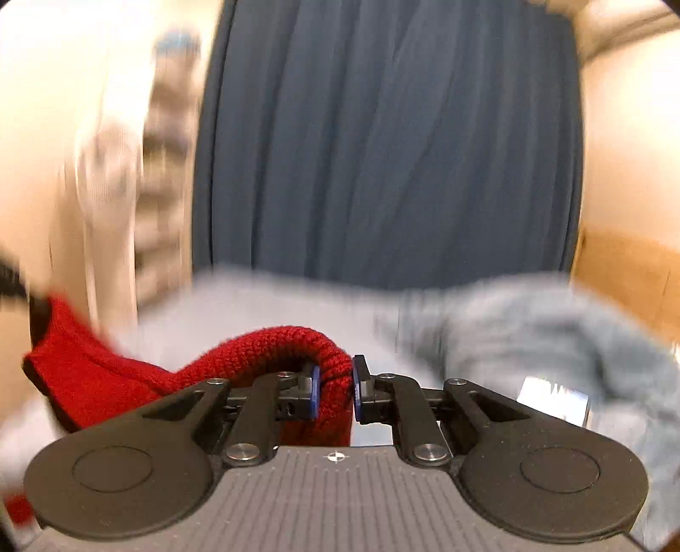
The estimated depth of the dark blue curtain seen at (383, 149) from the camera is 5 ft.
The actual distance between the spot at pixel (208, 142) and the dark blue curtain seen at (383, 149) is close to 3 ft.
The spot at pixel (276, 67) and the spot at pixel (231, 110) sit about 1 ft from each other.
The z-distance from the camera to the spot at pixel (156, 125) is 3 ft.
The distance from the camera to the spot at pixel (498, 174) is 5 ft.
The scene depth at the spot at pixel (593, 371) is 2 ft.
The spot at pixel (498, 174) and the spot at pixel (156, 125) sit about 5 ft from each other.
